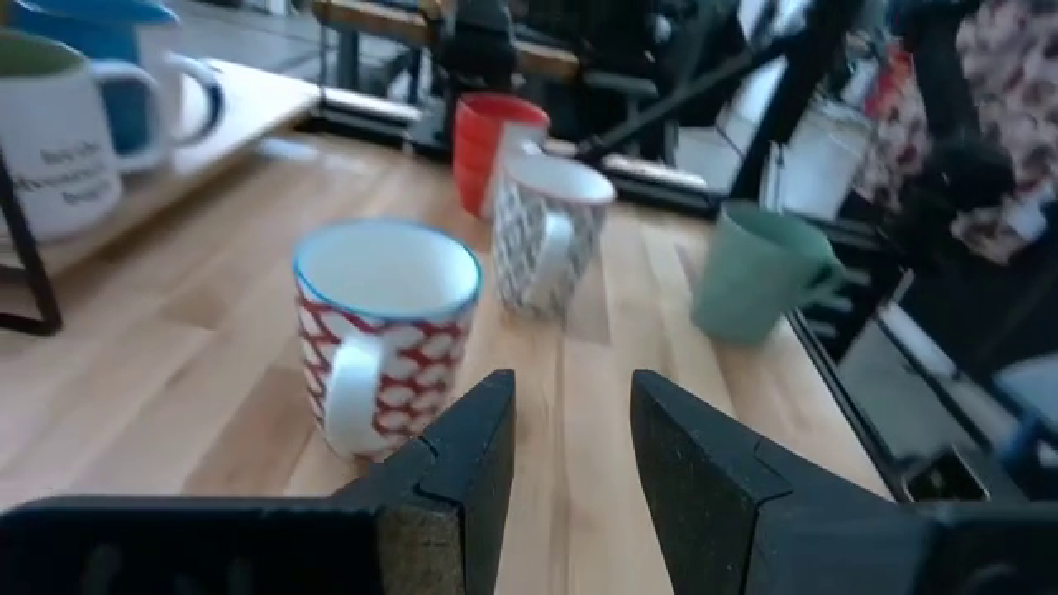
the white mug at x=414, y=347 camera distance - 8.8 inches.
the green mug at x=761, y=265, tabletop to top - 3.8 inches.
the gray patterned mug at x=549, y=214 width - 3.0 inches.
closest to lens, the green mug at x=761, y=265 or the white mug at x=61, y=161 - The white mug.
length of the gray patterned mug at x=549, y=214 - 4.8 inches.
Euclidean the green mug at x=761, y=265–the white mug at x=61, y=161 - 17.3 inches.
